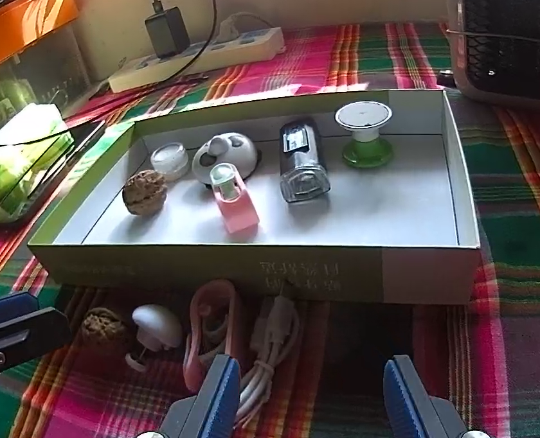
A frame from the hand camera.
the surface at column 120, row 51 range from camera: 63.0 centimeters
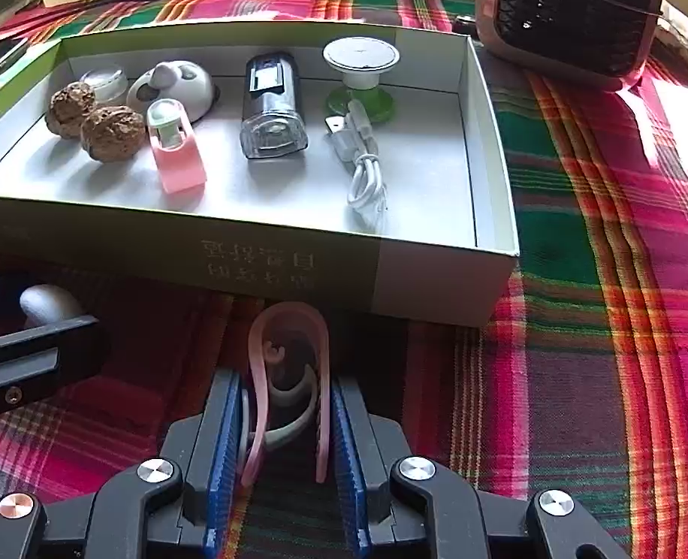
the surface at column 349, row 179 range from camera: 18.4 centimeters
